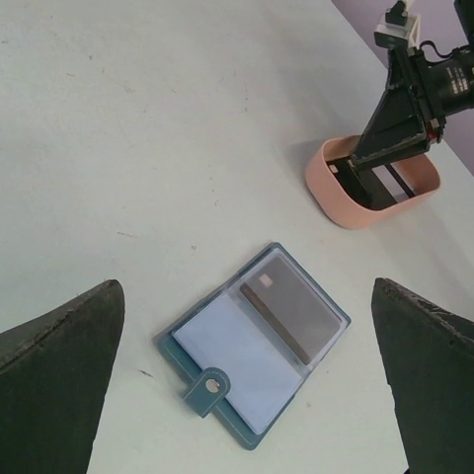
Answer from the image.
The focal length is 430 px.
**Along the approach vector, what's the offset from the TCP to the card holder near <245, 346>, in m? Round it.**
About 0.06 m, forward only.

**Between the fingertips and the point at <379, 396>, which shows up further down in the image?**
In the image, the point at <379, 396> appears further down.

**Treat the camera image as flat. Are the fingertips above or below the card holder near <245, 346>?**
In the camera image, the fingertips are above the card holder near <245, 346>.

